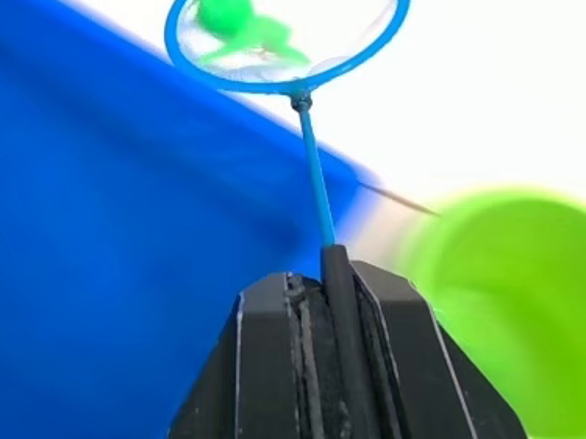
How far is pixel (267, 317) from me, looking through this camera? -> 0.071 meters.
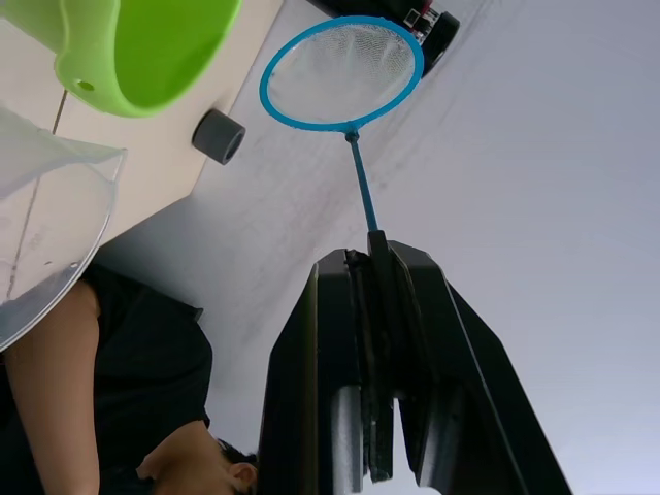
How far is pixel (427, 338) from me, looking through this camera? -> 0.063 meters.
